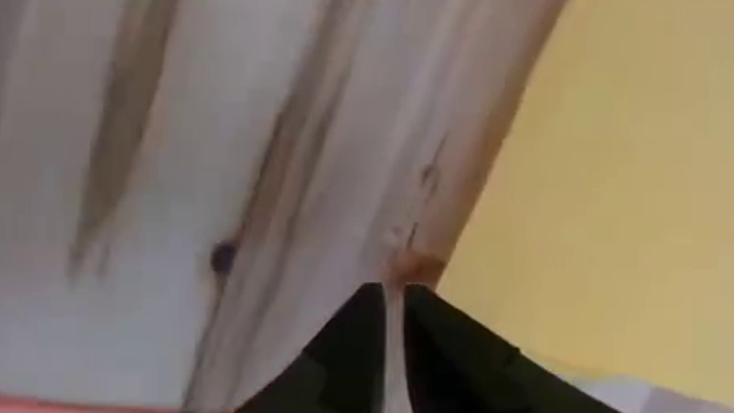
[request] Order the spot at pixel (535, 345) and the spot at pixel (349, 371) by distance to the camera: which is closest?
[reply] The spot at pixel (349, 371)
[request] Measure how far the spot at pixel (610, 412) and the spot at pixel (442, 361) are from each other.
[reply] 1.0 inches
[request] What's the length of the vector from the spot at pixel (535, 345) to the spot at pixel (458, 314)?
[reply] 2.3 inches
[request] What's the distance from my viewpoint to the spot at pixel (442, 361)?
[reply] 3.1 inches
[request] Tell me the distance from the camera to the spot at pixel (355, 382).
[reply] 2.5 inches
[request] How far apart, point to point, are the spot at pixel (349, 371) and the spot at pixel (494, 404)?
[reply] 0.7 inches
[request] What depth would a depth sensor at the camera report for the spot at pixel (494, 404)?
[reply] 2.4 inches
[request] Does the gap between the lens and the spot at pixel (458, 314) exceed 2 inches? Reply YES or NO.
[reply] YES
